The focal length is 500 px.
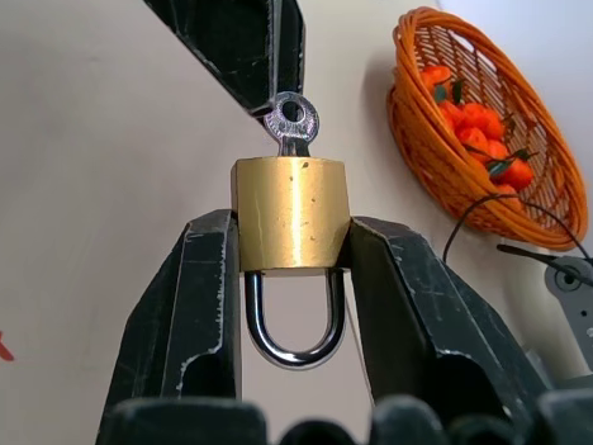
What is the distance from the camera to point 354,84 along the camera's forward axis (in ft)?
1.585

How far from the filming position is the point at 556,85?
63.9cm

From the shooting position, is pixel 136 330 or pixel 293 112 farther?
pixel 293 112

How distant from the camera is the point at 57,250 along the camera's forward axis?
222 mm

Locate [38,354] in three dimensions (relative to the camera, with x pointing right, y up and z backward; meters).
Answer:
(-0.106, -0.054, -0.200)

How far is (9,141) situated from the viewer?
0.748 feet

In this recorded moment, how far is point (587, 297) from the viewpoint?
43.8cm

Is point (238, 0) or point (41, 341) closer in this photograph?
point (238, 0)

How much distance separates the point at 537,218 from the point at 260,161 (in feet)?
1.530

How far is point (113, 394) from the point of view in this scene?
0.064 metres

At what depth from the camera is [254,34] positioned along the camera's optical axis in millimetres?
100

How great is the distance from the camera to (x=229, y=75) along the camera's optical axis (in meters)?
0.104

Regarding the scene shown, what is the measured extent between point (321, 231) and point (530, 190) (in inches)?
21.00

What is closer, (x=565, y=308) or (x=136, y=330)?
(x=136, y=330)

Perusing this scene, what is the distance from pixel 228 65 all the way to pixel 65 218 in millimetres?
164

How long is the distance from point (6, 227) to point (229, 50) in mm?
163

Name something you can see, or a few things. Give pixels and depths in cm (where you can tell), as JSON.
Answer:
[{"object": "brass padlock", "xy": [290, 214], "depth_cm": 9.5}, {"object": "key", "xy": [290, 124], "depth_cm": 11.2}, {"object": "shackle", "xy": [293, 322]}]

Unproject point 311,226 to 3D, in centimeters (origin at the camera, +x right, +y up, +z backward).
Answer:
(0.3, -0.1, -9.5)
